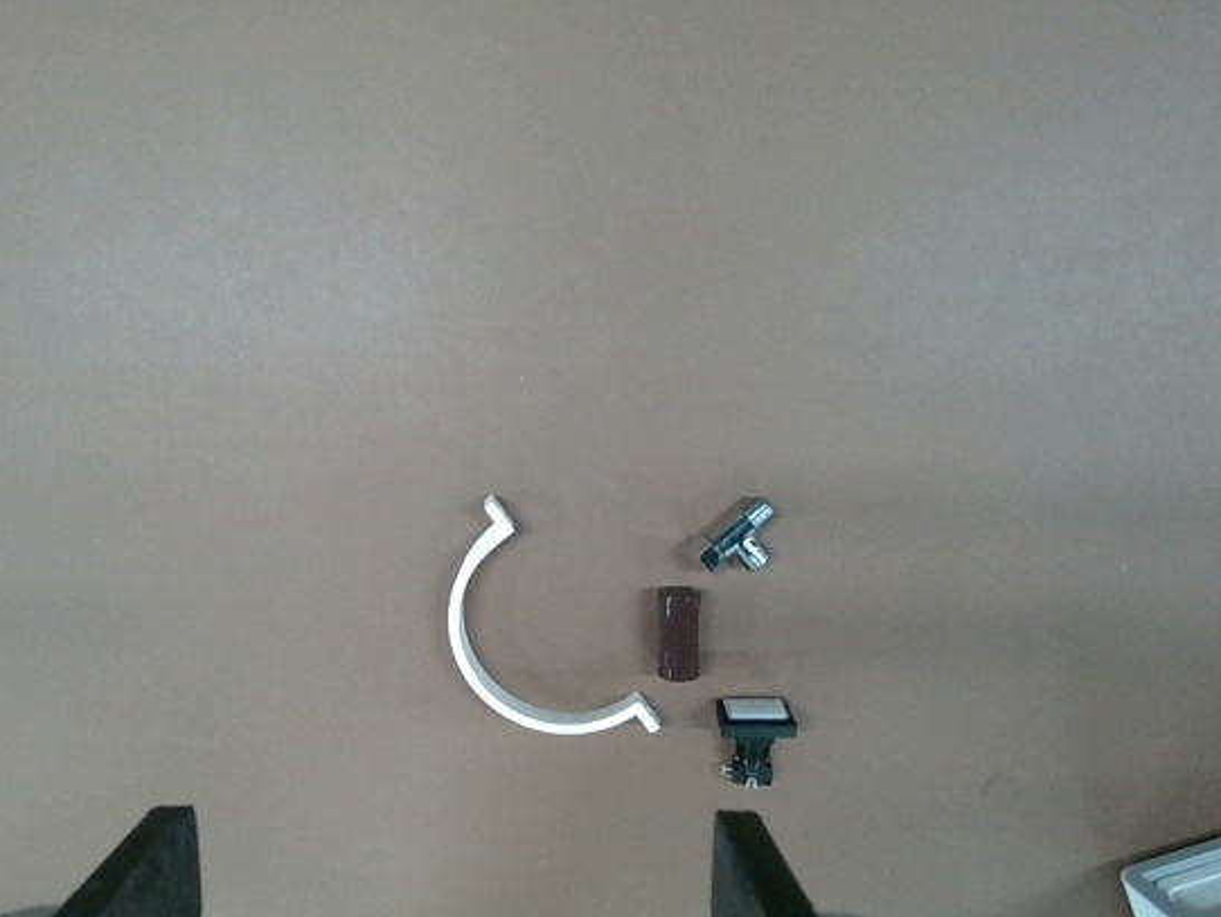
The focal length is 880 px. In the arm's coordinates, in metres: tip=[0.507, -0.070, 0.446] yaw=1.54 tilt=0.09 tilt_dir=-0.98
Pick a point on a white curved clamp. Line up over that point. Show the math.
White curved clamp: at (498, 699)
Spot straight below the gripper: (543, 528)
Offset right in the image ≈ -0.032 m
Offset up in the image ≈ -0.118 m
Image right, in the arm's axes = (cos(yaw), sin(yaw)) = (cos(1.54), sin(1.54)) = (0.031, 1.000)
Image up, in the arm's axes = (-sin(yaw), cos(yaw)) = (-1.000, 0.031)
Move = offset right × image right + offset up × image up = -0.032 × (0.031, 1.000) + (-0.118) × (-1.000, 0.031) = (0.117, -0.036) m
Goal = tip + move = (0.507, -0.070) + (0.117, -0.036) = (0.624, -0.106) m
Distance to move = √(0.117² + (-0.036)²) = 0.122 m
Lined up to begin with (within 0.02 m)? 0.122 ≥ 0.02, so no
